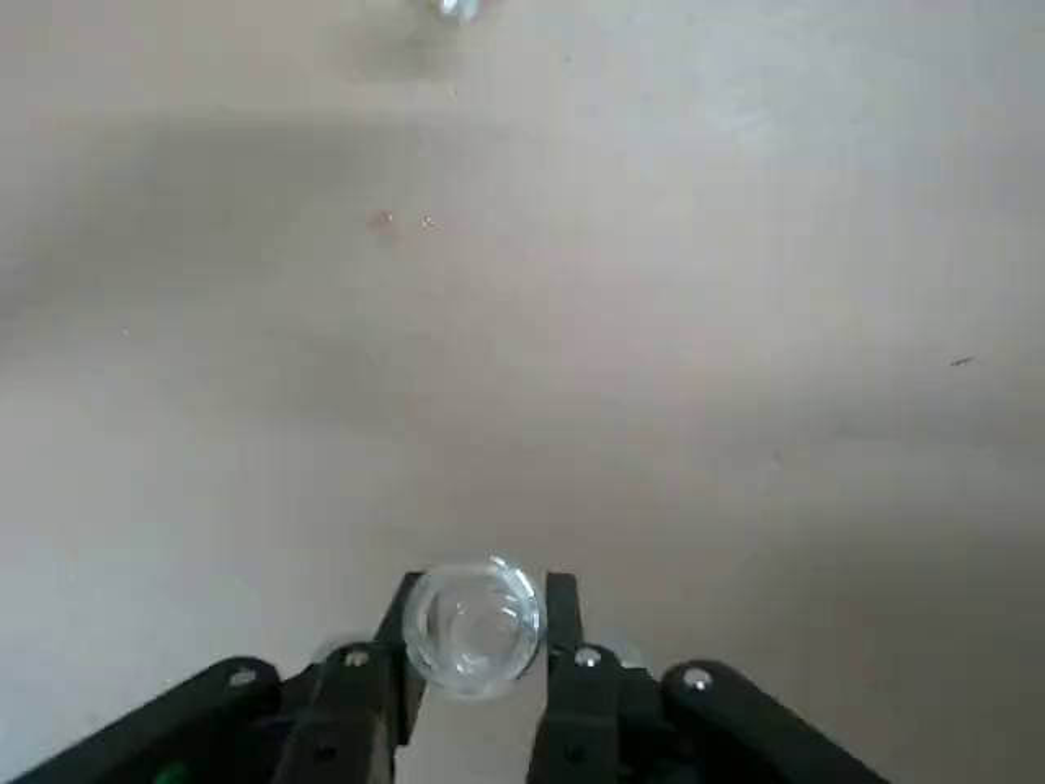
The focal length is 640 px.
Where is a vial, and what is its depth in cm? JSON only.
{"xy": [474, 616], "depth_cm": 13.5}
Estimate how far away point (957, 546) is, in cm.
29.5
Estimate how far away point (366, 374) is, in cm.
31.1
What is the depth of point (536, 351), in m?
0.31
